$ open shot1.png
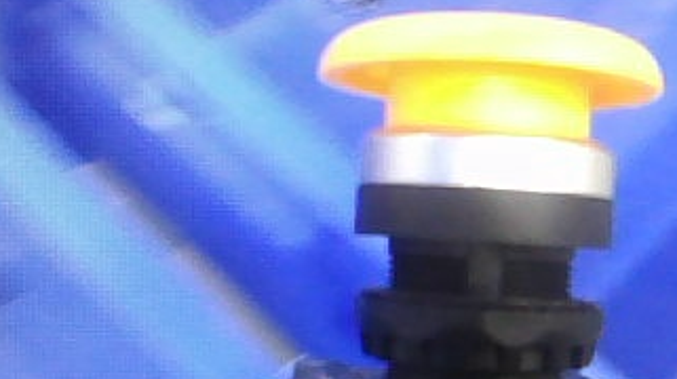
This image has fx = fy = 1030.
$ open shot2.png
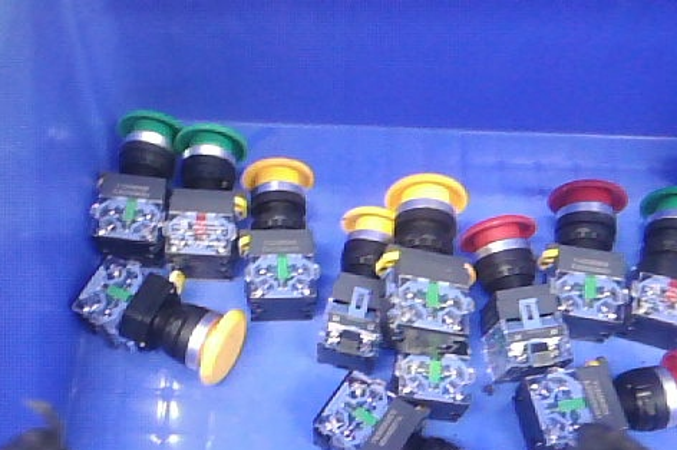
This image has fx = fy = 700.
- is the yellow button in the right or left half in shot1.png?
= right
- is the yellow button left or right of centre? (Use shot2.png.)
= left
